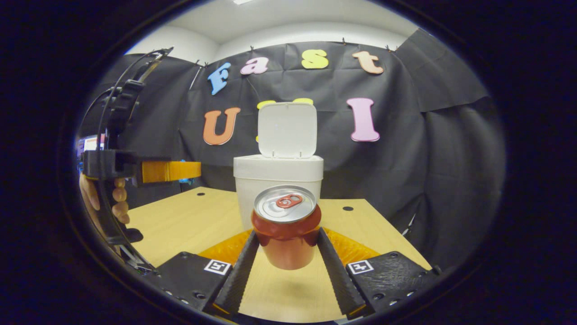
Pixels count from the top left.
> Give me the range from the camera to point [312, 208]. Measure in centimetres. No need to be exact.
11 centimetres.
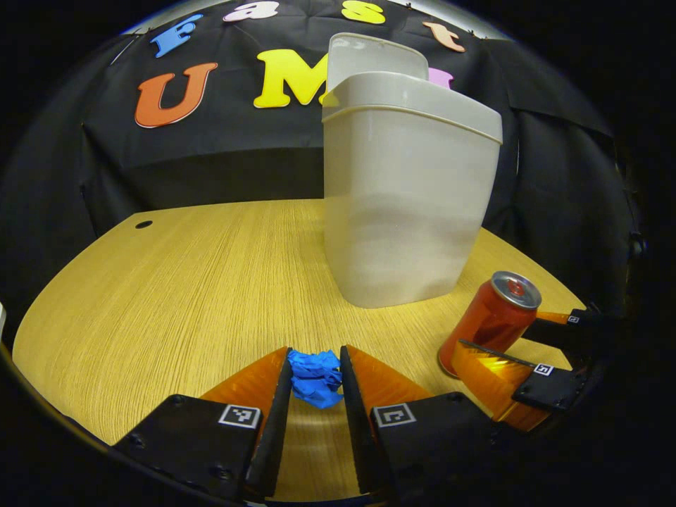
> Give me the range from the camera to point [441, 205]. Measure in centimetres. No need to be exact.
21 centimetres.
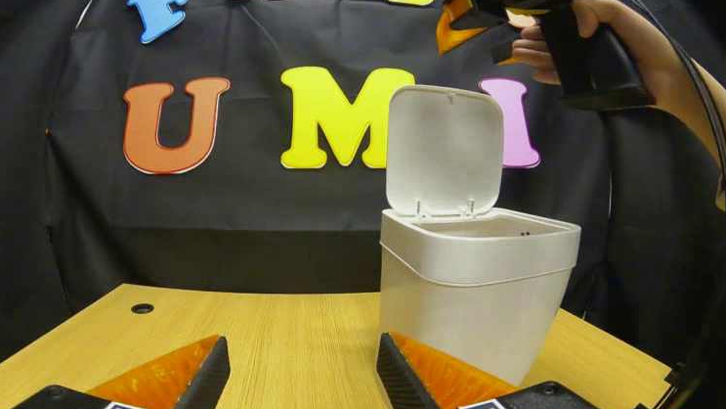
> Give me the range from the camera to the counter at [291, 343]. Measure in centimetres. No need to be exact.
45 centimetres.
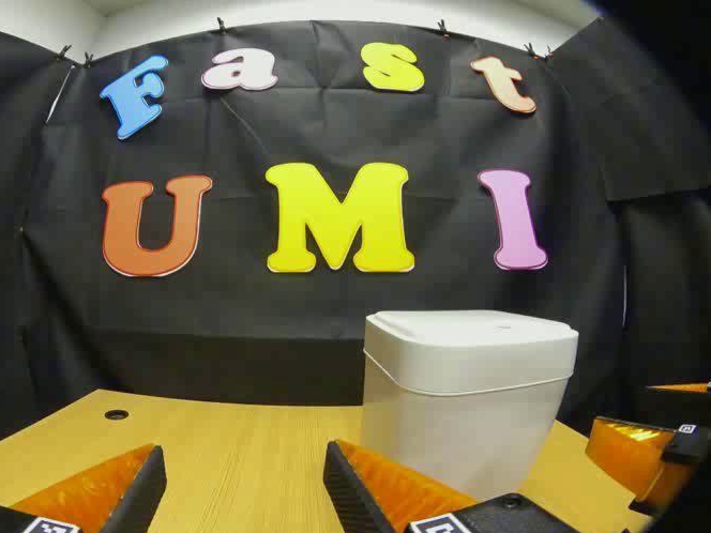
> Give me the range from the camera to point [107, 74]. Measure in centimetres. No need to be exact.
74 centimetres.
